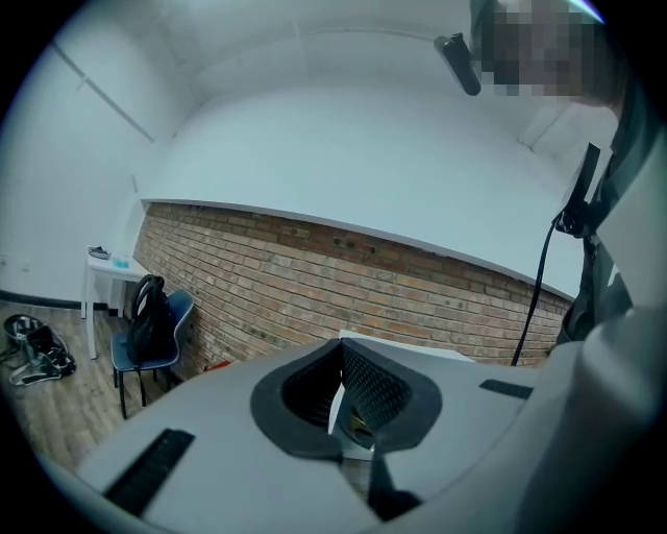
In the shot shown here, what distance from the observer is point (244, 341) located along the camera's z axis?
0.77 meters

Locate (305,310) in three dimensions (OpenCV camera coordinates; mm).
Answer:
(-152, 232, 777)

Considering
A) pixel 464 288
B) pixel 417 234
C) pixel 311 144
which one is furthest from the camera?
pixel 311 144

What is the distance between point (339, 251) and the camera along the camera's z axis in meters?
0.82

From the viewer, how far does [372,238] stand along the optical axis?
0.82 m

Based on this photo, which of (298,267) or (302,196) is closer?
(302,196)

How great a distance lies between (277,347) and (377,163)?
3.691ft

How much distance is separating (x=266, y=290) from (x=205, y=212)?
829 mm

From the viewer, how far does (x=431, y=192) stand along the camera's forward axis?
0.70 meters

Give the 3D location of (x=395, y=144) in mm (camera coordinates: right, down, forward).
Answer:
(355, -717, 771)

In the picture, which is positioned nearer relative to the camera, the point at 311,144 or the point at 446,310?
the point at 446,310

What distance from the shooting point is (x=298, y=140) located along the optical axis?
2.716 feet

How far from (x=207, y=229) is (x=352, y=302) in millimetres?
1102

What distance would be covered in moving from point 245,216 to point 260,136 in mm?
608

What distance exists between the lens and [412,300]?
0.74 m

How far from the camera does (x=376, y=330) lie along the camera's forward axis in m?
0.73

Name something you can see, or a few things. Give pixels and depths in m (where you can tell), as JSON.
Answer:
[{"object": "brick wall", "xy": [313, 281], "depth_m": 0.803}, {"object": "black backpack", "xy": [146, 329]}]

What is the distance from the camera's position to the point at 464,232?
656 mm
